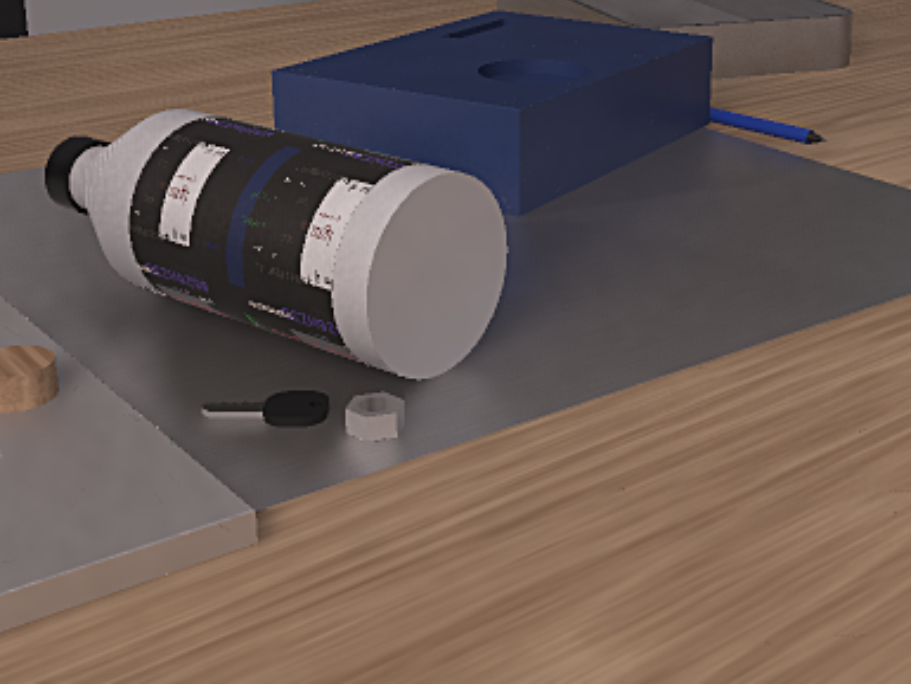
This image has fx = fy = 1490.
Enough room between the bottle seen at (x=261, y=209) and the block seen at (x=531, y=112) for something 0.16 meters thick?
no

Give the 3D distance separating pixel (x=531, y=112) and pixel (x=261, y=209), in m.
0.19

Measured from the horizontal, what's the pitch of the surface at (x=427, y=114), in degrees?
90

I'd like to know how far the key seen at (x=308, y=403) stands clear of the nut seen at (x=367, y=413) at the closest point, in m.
0.01

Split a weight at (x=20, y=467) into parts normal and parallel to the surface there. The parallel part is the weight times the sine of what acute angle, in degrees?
0

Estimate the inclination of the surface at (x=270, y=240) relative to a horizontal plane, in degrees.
70

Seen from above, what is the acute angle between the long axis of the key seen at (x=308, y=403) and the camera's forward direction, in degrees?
87

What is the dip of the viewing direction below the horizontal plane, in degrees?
23

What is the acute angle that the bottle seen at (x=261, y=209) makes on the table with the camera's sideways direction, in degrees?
41

